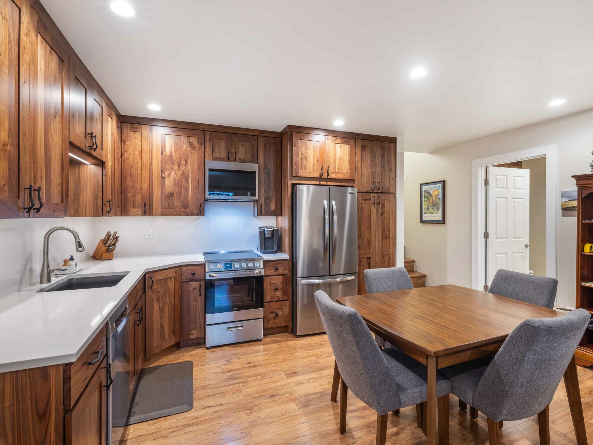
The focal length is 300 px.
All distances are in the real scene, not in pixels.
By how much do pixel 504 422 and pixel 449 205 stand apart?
3.12 meters

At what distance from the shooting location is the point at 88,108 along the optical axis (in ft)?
7.21

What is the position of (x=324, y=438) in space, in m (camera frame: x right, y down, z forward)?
(0.18, 1.32, 1.82)

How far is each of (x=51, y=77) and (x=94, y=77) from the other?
784 mm

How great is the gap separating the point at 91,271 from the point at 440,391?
2597 millimetres

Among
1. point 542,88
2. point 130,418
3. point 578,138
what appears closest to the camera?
point 130,418

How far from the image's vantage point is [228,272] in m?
3.16

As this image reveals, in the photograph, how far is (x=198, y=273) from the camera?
10.2 ft

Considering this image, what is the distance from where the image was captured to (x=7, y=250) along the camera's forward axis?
69.1 inches

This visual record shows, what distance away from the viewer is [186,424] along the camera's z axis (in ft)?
6.51

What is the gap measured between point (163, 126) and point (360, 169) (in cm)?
233

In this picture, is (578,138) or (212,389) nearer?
(212,389)

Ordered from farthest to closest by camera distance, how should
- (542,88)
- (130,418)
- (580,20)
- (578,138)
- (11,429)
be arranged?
(578,138)
(542,88)
(130,418)
(580,20)
(11,429)

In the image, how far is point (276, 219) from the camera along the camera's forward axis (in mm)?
3961

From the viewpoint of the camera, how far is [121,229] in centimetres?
340

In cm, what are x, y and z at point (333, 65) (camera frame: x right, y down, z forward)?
(26, -110, 210)

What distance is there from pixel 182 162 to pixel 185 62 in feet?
4.66

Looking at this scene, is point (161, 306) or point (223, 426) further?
point (161, 306)

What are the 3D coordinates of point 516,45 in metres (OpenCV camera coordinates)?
(1.36, -1.09, 1.82)

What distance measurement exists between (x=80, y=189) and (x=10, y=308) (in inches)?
43.7

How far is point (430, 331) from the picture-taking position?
59.2 inches

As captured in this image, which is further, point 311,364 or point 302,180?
point 302,180

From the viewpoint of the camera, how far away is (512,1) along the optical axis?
1.45 meters
